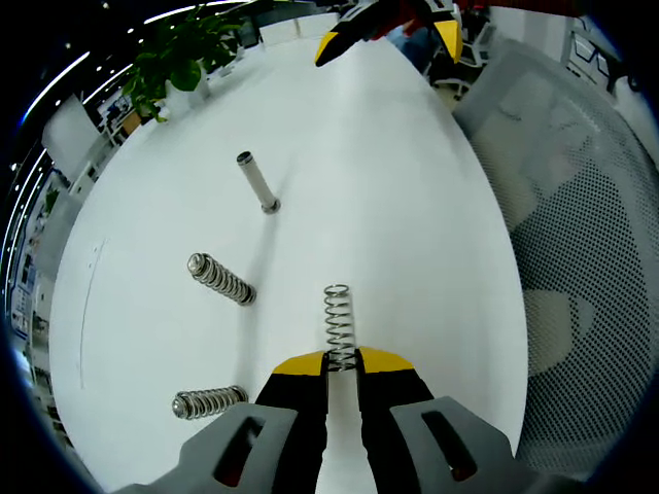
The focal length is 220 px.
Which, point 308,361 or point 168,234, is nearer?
point 308,361

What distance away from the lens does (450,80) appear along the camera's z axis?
166.0 centimetres

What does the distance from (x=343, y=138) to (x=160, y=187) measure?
0.279 m

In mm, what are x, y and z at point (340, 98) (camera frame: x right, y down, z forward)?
(4, -229, 270)

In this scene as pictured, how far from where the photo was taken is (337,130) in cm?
22.8

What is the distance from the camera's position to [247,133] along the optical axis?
256 millimetres

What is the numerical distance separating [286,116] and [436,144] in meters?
0.203

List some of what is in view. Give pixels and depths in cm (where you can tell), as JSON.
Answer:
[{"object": "loose spring", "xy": [338, 322], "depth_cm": 13.4}, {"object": "potted plant", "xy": [175, 56]}]

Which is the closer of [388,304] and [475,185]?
[388,304]

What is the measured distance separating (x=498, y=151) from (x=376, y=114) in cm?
15.8

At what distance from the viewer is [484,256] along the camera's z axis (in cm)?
14.0

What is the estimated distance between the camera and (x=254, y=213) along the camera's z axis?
0.184 meters

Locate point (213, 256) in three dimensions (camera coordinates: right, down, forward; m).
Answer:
(-0.109, 0.005, 0.169)

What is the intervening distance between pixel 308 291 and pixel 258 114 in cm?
29.6

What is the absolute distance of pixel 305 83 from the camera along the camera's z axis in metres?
0.323

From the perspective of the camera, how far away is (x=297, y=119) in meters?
0.252

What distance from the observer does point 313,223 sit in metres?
0.170
